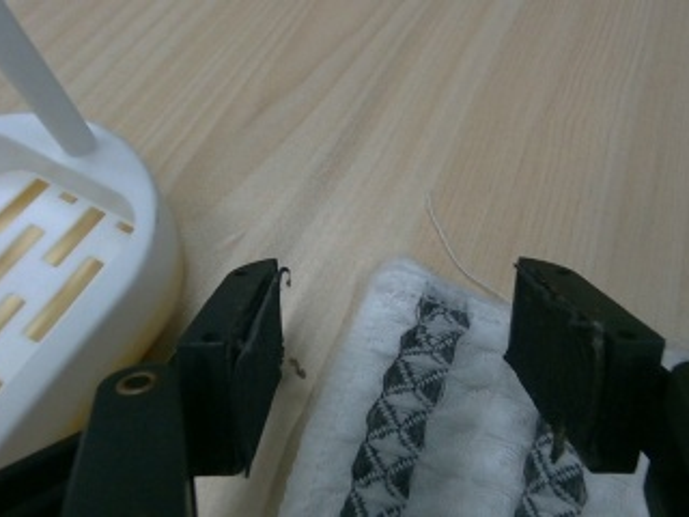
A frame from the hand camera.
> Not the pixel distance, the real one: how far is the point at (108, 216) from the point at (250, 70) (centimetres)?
Just about 7.3 cm.
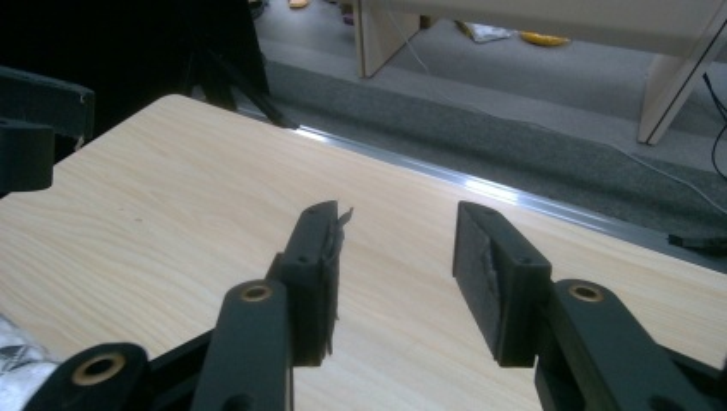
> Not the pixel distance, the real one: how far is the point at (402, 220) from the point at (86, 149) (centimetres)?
Just about 44.7 cm.
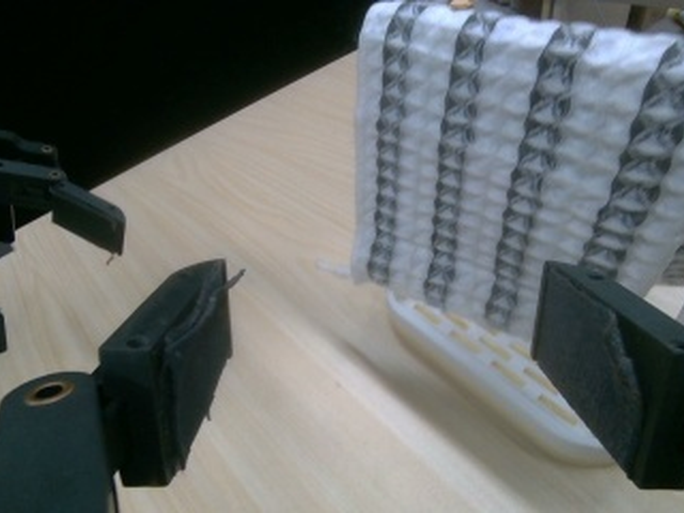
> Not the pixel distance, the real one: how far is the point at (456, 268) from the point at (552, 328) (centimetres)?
Just about 14.4 cm.
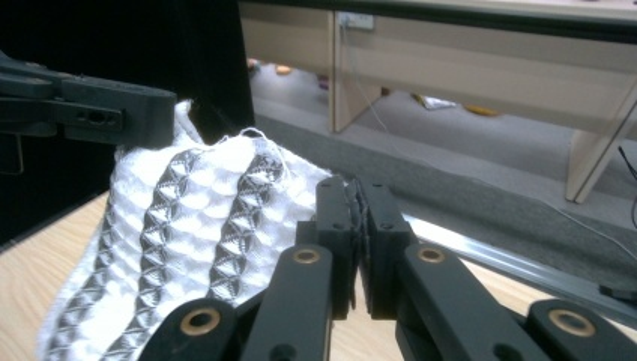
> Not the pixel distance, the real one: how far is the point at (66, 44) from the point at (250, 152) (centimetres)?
Just about 117.7 cm.
